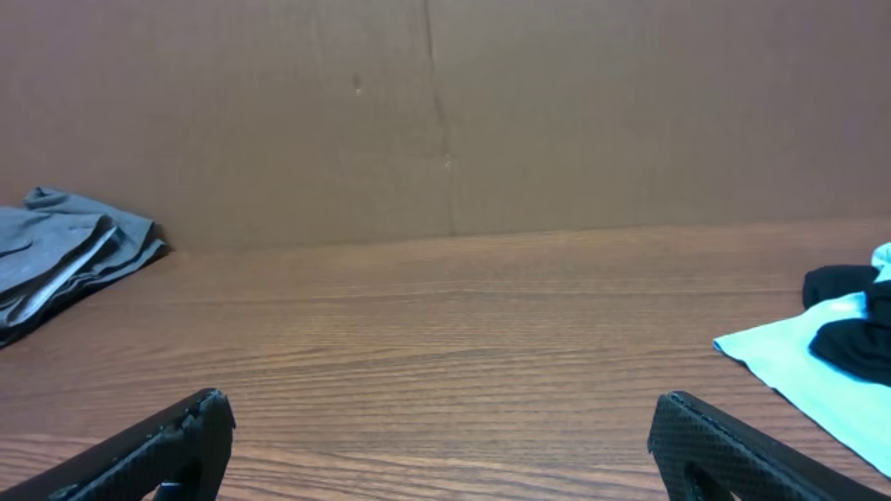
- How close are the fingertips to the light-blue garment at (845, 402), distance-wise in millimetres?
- 348 mm.
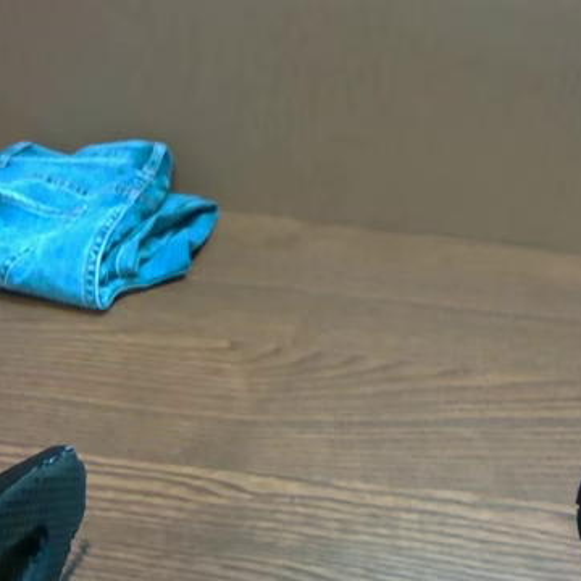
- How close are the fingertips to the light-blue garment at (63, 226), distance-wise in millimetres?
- 424 mm.
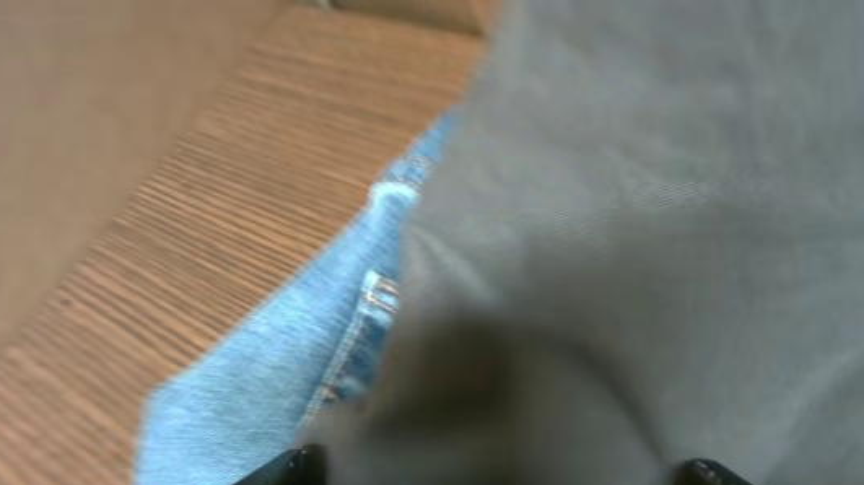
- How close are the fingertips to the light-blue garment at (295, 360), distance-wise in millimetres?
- 56 mm.
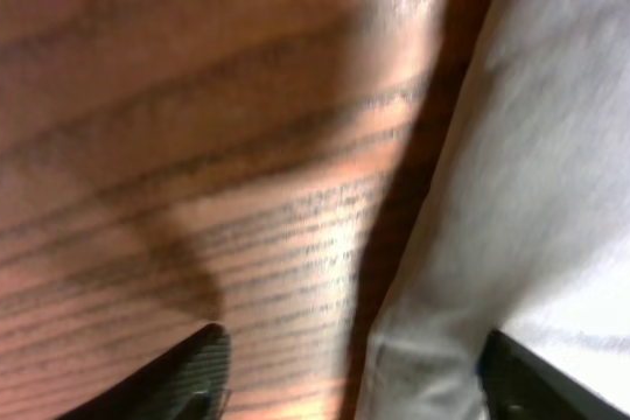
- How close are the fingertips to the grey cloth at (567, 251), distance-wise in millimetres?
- 59 mm.
